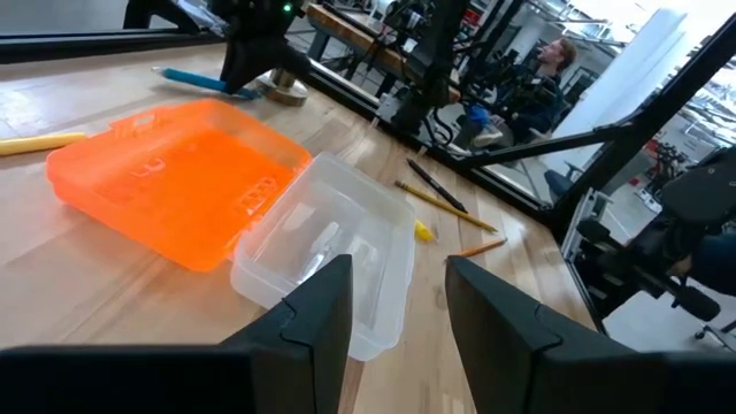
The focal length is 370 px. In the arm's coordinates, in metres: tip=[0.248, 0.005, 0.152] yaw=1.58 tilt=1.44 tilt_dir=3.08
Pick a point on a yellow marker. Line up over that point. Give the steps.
Yellow marker: pixel (21, 145)
Going straight down, the gripper lands: below the picture
Error right in the picture ~ -0.234 m
Error up in the picture ~ 0.180 m
Picture right, in the arm's axes = (cos(yaw), sin(yaw)) = (cos(1.58), sin(1.58)) = (-0.009, 1.000)
Picture up, in the arm's axes = (-sin(yaw), cos(yaw)) = (-1.000, -0.009)
Move = error right * picture right + error up * picture up = -0.234 * (-0.009, 1.000) + 0.180 * (-1.000, -0.009) = (-0.178, -0.236) m
Target = tip + move = (0.248, 0.005) + (-0.178, -0.236) = (0.070, -0.231) m
Length of the move = sqrt((-0.178)**2 + (-0.236)**2) = 0.296 m
Already lined up (within 0.02 m)? 0.296 >= 0.02, so no
